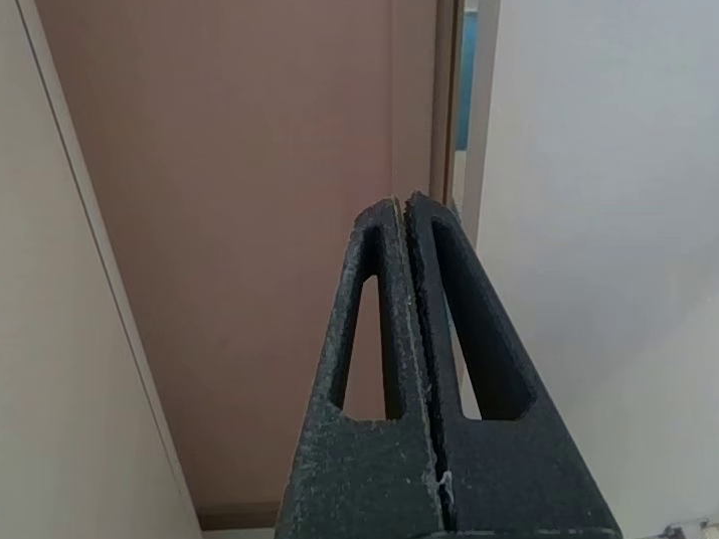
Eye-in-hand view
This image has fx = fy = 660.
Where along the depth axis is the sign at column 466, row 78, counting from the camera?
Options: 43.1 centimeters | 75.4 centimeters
43.1 centimeters
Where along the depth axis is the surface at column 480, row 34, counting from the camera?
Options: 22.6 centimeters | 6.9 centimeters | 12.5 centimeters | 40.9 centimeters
40.9 centimeters
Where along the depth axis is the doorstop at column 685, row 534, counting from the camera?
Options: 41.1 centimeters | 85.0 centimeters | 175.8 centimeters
85.0 centimeters
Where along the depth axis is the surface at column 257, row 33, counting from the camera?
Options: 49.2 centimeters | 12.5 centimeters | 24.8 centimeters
49.2 centimeters
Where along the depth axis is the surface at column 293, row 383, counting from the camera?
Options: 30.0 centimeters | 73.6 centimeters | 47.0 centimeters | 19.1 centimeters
73.6 centimeters
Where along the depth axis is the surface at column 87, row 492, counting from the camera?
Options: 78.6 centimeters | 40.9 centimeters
40.9 centimeters
